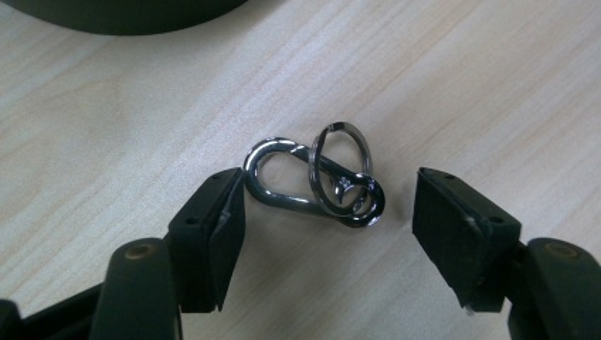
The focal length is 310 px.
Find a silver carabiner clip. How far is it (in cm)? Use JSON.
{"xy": [357, 216], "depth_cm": 10.9}
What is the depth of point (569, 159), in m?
0.119
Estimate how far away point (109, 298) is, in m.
0.053
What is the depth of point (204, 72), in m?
0.107
